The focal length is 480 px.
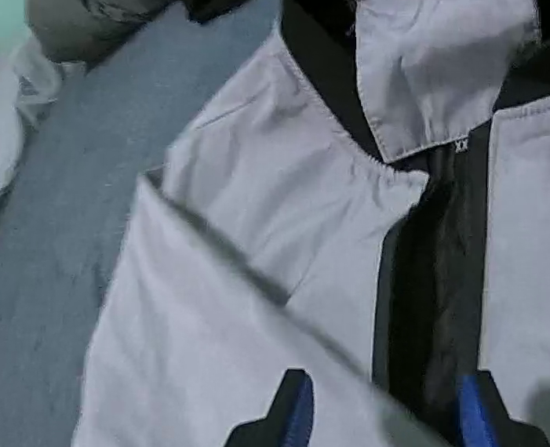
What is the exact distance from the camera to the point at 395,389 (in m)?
0.157

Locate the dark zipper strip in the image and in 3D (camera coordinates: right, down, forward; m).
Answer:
(434, 288), at (0.060, 0.025, 0.173)

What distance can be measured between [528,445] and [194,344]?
7.25 inches

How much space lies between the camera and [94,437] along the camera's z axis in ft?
0.789

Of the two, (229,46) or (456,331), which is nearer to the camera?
(456,331)

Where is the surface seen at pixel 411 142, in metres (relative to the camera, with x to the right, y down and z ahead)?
(0.061, -0.037, 0.210)

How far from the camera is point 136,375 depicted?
24.5 cm

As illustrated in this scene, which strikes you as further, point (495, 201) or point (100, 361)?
point (100, 361)

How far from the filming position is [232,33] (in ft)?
1.532

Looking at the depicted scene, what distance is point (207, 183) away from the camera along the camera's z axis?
29.2cm

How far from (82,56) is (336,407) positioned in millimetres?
838

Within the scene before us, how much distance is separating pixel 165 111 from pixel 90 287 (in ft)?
0.623

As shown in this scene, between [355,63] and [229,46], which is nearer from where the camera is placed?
[355,63]

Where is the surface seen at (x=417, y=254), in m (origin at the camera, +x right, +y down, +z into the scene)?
(0.056, 0.012, 0.182)

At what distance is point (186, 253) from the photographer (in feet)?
0.878

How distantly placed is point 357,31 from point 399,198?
3.39 inches

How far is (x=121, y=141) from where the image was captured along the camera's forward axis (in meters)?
0.542

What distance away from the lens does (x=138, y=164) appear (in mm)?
469
